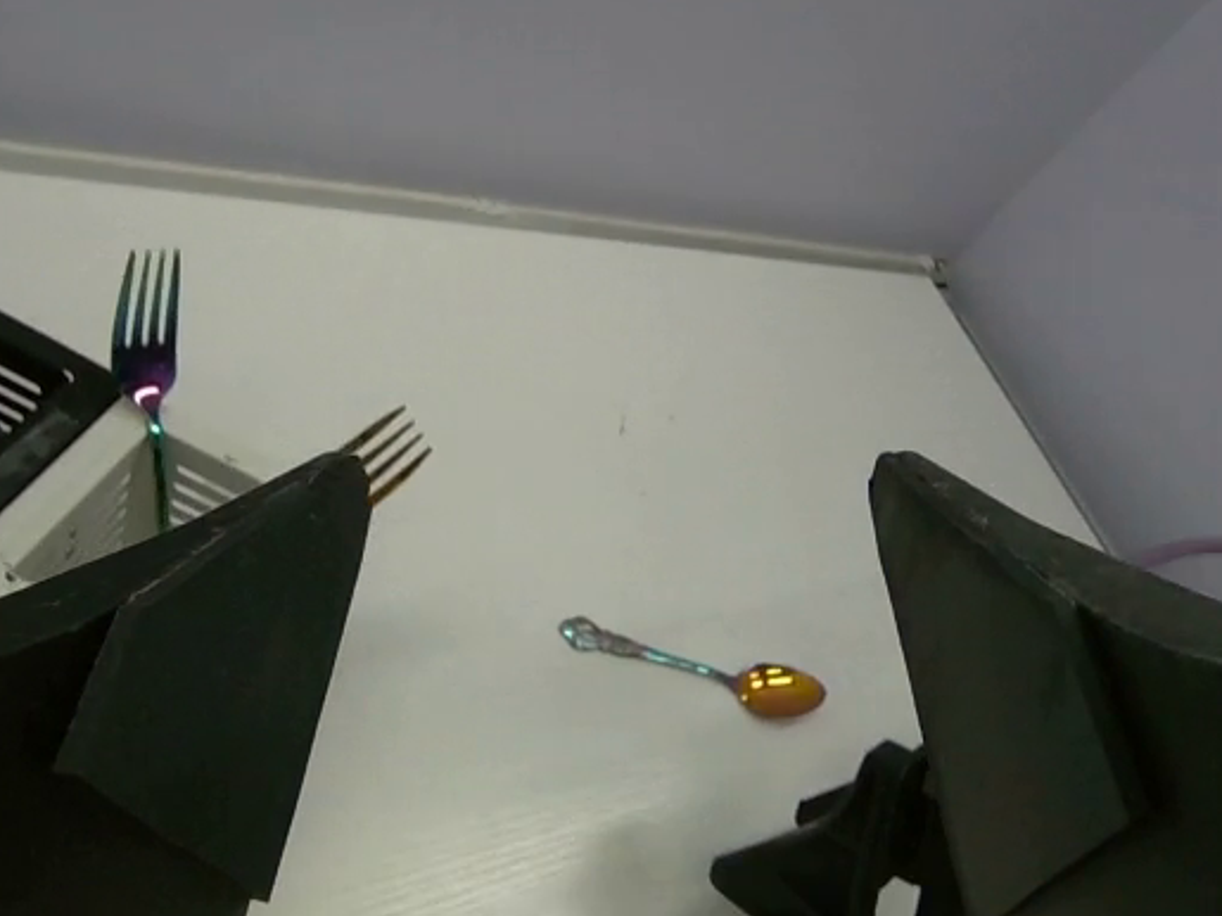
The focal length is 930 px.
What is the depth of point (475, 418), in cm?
59.5
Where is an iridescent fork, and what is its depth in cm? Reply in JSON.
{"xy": [143, 340], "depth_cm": 34.9}
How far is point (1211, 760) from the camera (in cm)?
6.1
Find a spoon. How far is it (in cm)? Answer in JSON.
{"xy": [772, 691], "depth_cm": 54.8}
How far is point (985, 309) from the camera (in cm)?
100.9
